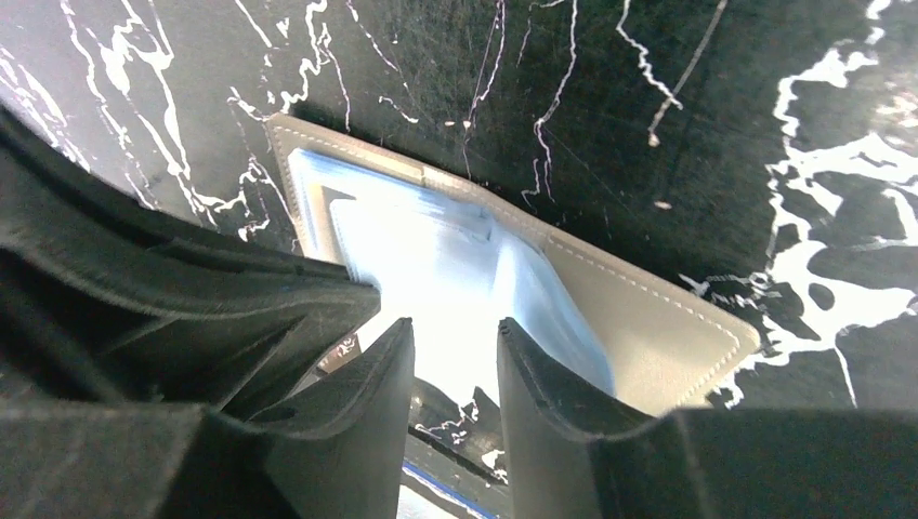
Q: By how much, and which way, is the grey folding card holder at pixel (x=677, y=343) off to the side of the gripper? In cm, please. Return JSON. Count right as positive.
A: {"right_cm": 6.7}
